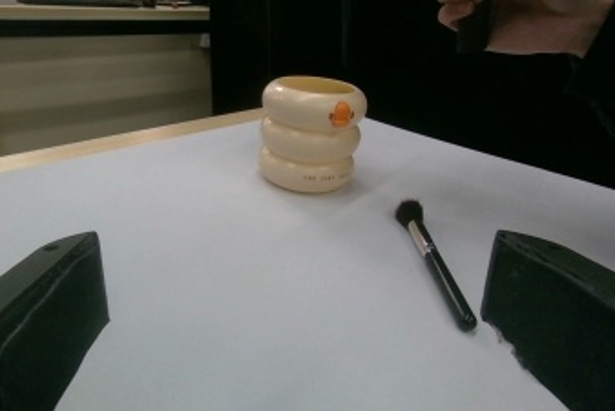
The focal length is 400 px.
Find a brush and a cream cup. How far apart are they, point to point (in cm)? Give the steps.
Brush: pixel (411, 209), depth ≈ 35.2 cm
Cream cup: pixel (314, 105), depth ≈ 34.9 cm
Offset in the image plane ≈ 12.6 cm
Depth offset = 35.2 - 34.9 = 0.3 cm
Distance = sqrt(offset in the image plane^2 + depth offset^2) = sqrt(12.6^2 + 0.3^2) = 12.6 cm
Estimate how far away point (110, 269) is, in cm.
27.5
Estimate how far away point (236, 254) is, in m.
0.30
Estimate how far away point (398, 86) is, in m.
1.07
